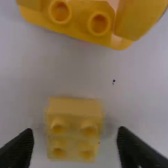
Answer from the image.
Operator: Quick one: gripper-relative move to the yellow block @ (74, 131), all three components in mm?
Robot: 1 mm left, then 15 mm up, then 12 mm back
